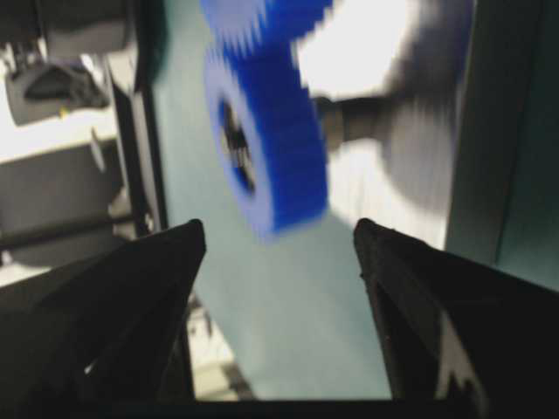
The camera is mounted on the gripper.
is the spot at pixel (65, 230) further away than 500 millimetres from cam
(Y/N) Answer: Y
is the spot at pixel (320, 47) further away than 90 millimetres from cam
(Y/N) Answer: Y
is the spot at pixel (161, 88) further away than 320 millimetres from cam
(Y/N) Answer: Y
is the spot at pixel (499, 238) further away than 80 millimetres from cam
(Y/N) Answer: Y
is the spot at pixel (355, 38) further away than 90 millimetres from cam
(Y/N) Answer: Y
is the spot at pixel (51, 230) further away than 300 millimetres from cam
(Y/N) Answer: Y
